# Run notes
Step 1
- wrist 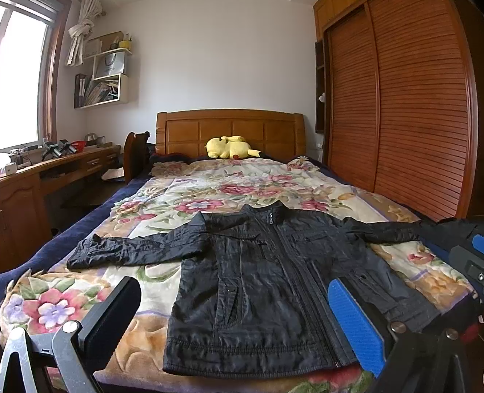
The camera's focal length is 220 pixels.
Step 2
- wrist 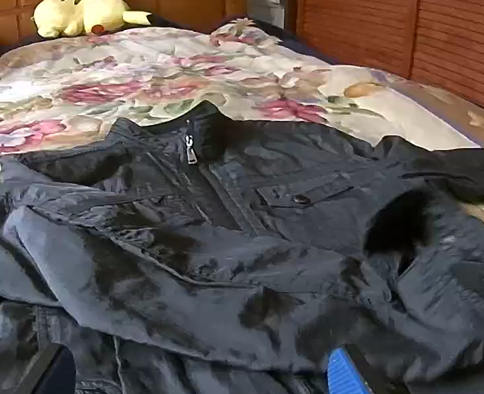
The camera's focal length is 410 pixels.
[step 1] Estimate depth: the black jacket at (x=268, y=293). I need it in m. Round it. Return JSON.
{"estimate_m": 0.4}
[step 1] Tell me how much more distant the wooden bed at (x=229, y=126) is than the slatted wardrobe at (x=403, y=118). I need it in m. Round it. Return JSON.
{"estimate_m": 1.1}
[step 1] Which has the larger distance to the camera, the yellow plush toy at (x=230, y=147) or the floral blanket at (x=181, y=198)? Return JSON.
{"estimate": "yellow plush toy"}
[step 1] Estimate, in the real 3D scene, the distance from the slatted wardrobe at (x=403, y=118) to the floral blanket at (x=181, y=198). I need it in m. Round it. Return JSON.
{"estimate_m": 1.2}
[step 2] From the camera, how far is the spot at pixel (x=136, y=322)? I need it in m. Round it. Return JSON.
{"estimate_m": 0.3}
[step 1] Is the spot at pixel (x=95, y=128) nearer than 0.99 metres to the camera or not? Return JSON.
{"estimate": false}
